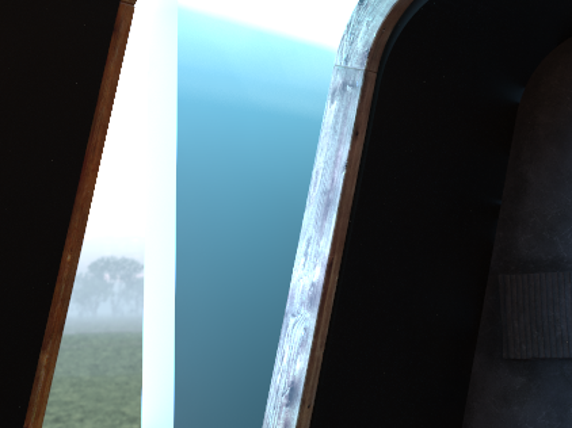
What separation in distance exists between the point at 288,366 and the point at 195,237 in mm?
984

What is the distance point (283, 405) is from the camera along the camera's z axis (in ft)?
18.4

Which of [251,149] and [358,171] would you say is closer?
[358,171]

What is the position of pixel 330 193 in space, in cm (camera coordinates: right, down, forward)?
(20, -10, 552)

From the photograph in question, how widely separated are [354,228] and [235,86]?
4.60 ft

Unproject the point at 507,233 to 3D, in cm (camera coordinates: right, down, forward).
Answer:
(125, 11, 679)

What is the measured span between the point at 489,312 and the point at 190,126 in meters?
2.00

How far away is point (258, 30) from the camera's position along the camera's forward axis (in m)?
6.80

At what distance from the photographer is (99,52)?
13.3ft

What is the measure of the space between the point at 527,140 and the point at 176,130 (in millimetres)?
2007

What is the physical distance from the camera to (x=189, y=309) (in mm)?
6199

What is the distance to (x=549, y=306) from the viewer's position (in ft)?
21.7

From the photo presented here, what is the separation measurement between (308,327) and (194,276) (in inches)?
35.8

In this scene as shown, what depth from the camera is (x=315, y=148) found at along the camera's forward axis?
23.7 feet

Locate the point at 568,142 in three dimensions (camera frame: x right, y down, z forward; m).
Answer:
(1.57, -0.38, 6.59)

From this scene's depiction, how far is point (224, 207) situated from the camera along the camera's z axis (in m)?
6.47

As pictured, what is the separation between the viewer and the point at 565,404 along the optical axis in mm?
6563

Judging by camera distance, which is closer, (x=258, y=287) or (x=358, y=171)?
(x=358, y=171)

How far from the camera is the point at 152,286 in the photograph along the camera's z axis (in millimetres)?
6202

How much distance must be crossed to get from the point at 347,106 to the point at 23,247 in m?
1.95
